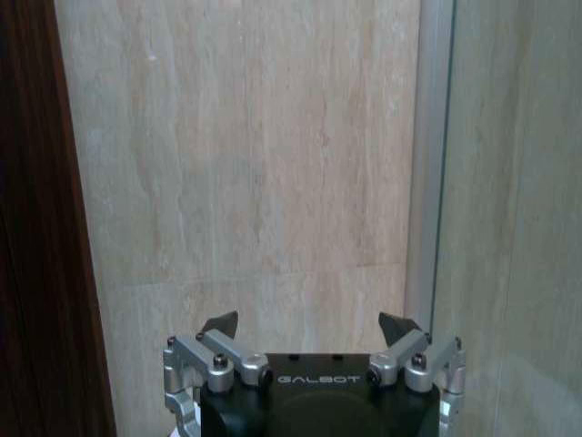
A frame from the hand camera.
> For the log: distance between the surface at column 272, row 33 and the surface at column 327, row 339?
The surface at column 272, row 33 and the surface at column 327, row 339 sit about 380mm from each other.
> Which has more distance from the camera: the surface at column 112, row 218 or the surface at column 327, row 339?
Between the surface at column 327, row 339 and the surface at column 112, row 218, the greater distance from the camera belongs to the surface at column 327, row 339.
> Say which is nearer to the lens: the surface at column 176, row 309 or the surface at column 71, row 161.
Between the surface at column 176, row 309 and the surface at column 71, row 161, the lens is nearest to the surface at column 71, row 161.
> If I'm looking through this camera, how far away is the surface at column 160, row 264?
The surface at column 160, row 264 appears at a camera distance of 454mm.
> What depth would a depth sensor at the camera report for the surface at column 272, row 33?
The estimated depth of the surface at column 272, row 33 from the camera is 418mm.
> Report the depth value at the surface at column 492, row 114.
The estimated depth of the surface at column 492, row 114 from the camera is 437mm.
